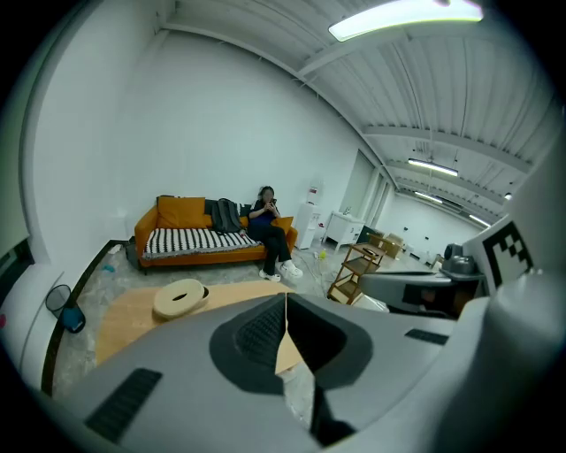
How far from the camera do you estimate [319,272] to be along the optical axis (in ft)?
6.217

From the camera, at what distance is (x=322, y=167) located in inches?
91.48

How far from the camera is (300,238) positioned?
2385 millimetres

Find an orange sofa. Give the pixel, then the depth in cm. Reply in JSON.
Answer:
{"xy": [183, 212], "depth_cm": 122.7}

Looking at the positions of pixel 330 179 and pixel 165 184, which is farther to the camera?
pixel 330 179

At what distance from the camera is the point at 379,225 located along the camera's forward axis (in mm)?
5137

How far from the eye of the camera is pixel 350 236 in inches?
121.24

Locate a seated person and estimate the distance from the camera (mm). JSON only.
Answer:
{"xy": [270, 232], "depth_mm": 1421}

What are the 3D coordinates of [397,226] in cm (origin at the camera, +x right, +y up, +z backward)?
(500.2, 6.7, -475.8)

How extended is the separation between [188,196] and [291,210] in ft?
5.169

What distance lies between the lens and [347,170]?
2.753 metres

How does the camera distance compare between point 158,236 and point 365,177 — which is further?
point 365,177

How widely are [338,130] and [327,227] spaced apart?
2140 mm

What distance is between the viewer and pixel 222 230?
4.534 feet

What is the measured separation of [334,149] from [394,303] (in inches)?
114.09

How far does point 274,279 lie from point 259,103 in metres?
2.205

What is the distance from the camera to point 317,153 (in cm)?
213.5

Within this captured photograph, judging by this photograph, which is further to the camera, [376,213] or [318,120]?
[376,213]

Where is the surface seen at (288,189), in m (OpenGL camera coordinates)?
(0.100, 0.617, -2.122)
